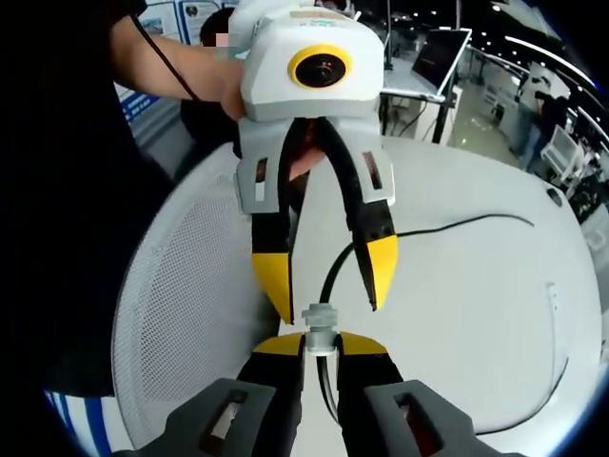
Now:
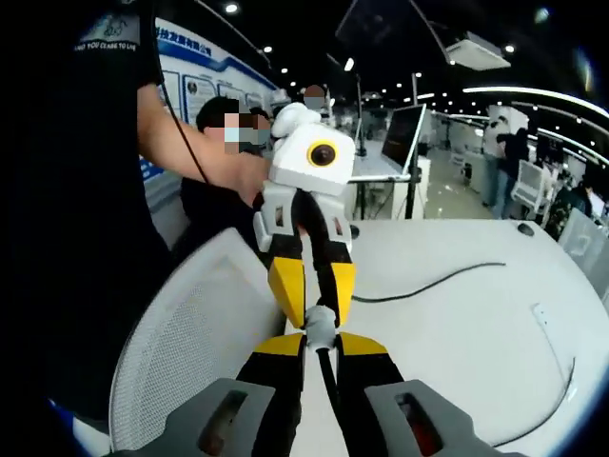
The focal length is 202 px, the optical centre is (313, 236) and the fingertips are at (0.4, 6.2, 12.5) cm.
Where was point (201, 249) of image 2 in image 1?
[194, 171]
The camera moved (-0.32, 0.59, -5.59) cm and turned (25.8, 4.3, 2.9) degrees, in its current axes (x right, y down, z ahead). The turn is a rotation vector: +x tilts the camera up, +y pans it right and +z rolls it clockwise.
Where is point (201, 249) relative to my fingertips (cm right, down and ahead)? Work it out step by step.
Match in image 1: (194, 171)
Lens distortion: too large to triangulate
Depth ≈ 27.6 cm
Right of the camera ≈ -17.3 cm
Down from the camera ≈ 2.1 cm
Offset = (right, down, depth) − fingertips = (-17.3, 2.1, 27.6) − (0.4, 6.2, 12.5) = (-17.7, -4.1, 15.1) cm
Would closing now pinch that exact spot? no
